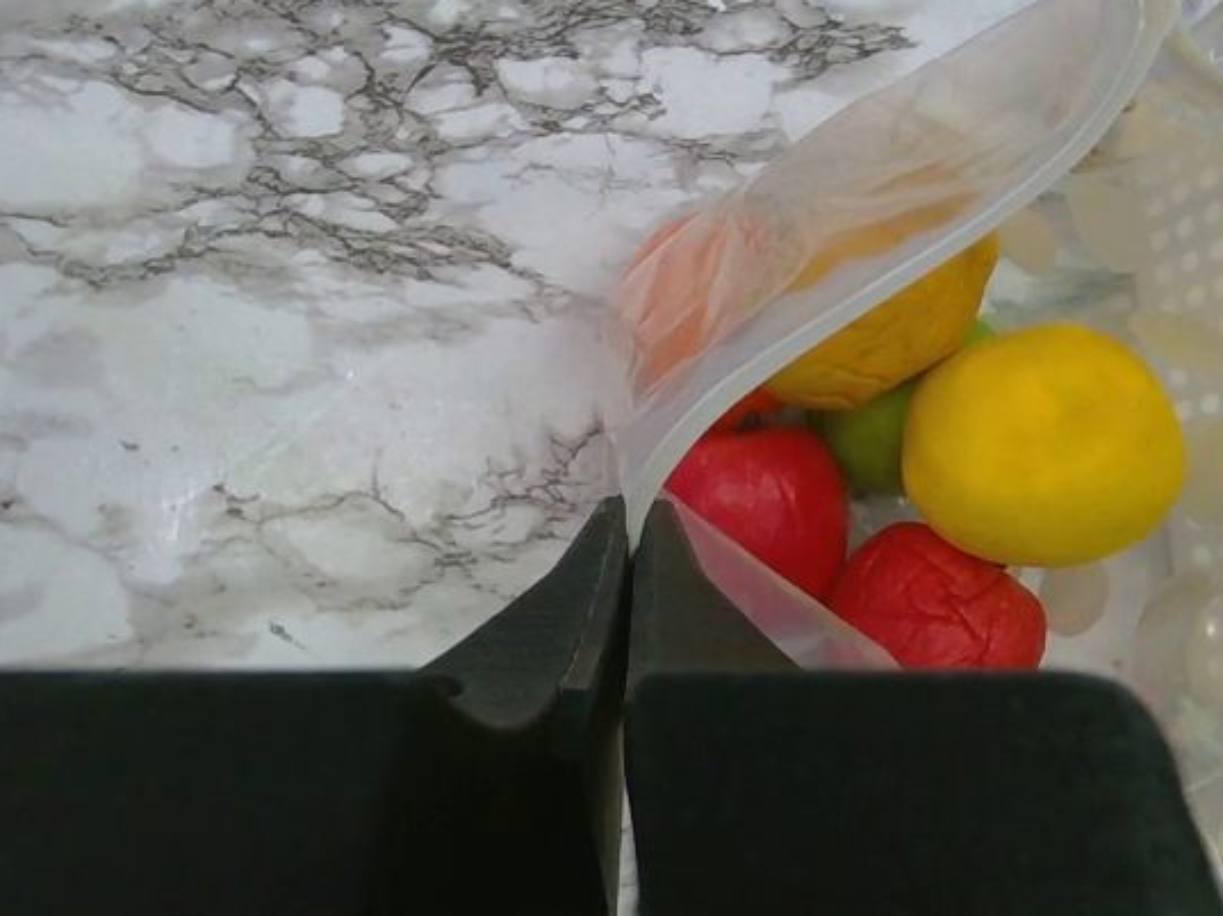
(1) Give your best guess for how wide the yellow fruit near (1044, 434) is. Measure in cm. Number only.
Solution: 7.4
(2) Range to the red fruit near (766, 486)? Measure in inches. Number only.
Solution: 10.4
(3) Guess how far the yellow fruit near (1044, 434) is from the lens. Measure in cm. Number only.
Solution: 23.3
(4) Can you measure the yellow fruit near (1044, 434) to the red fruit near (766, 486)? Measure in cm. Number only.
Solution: 7.8
